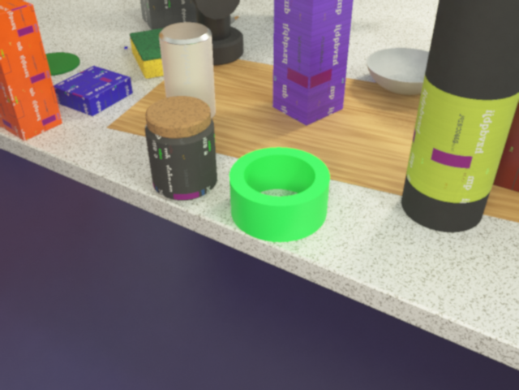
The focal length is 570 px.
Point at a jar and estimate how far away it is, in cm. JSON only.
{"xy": [181, 147], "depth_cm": 59.0}
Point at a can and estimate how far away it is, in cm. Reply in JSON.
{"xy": [188, 62], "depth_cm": 70.9}
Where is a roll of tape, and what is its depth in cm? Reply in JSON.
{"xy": [279, 211], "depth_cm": 55.9}
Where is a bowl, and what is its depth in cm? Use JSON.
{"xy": [399, 68], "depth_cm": 88.7}
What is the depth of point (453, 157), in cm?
53.9
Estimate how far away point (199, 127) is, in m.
0.590
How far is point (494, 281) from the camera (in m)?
0.539
